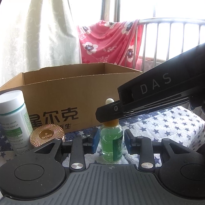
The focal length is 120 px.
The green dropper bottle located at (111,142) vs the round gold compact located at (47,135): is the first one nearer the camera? yep
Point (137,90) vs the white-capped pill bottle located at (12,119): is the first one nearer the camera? yep
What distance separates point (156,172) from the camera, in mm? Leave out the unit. 54
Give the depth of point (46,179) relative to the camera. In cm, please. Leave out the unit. 4.6
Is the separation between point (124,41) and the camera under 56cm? nope
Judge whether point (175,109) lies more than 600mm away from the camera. nope
